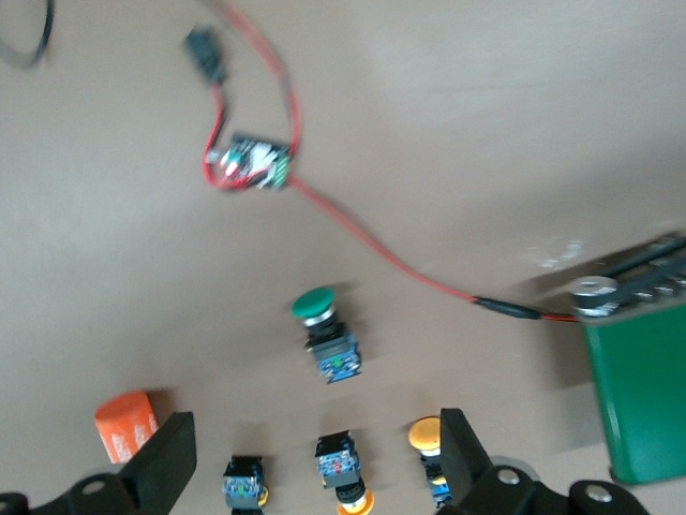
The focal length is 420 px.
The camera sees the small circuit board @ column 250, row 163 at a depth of 32.7 centimetres.
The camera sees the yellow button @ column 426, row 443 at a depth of 37.4 centimetres.
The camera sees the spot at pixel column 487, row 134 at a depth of 32.3 centimetres.
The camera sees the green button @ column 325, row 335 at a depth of 35.7 centimetres.
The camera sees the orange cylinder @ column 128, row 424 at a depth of 37.5 centimetres.
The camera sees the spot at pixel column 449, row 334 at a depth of 37.5 centimetres.
